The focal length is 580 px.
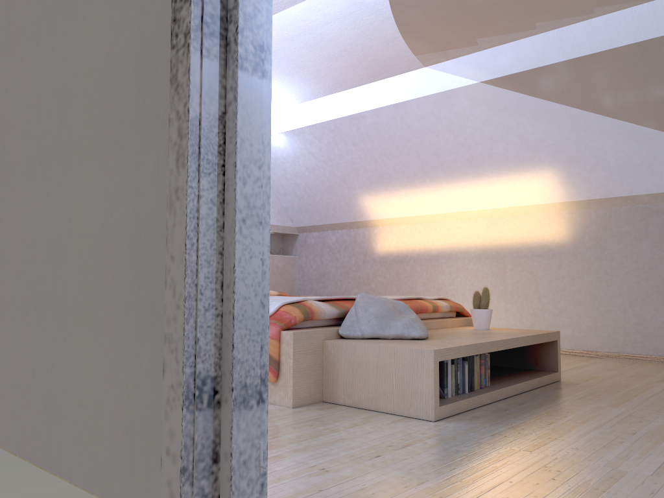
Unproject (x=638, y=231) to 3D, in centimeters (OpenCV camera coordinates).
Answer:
(245, -14, 460)

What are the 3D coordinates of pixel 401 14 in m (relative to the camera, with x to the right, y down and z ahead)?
(0.46, -1.56, 3.82)

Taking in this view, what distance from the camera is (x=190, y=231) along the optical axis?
1.09m

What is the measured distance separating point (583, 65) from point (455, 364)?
259cm

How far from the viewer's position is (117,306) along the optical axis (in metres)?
1.58

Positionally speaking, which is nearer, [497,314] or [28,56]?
[28,56]

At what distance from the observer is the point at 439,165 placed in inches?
210

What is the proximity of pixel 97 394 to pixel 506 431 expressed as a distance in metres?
1.55

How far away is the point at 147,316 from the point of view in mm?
1478

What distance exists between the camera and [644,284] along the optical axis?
14.9 ft

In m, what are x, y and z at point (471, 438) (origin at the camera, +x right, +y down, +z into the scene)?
(0.53, 0.72, 2.19)

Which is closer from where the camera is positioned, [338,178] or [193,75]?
[193,75]

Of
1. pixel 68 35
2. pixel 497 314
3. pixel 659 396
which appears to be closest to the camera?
pixel 68 35

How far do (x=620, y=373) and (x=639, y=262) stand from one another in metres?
1.14

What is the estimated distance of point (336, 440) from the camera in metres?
2.15

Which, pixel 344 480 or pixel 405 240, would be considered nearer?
pixel 344 480

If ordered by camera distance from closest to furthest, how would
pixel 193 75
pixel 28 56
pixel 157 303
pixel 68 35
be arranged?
1. pixel 193 75
2. pixel 157 303
3. pixel 68 35
4. pixel 28 56

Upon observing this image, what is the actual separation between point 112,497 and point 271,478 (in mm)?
444

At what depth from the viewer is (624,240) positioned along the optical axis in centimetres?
466

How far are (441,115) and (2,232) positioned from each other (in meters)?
3.71

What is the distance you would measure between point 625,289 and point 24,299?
4.33 metres

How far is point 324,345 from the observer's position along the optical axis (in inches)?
114

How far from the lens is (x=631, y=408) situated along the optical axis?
9.04 feet
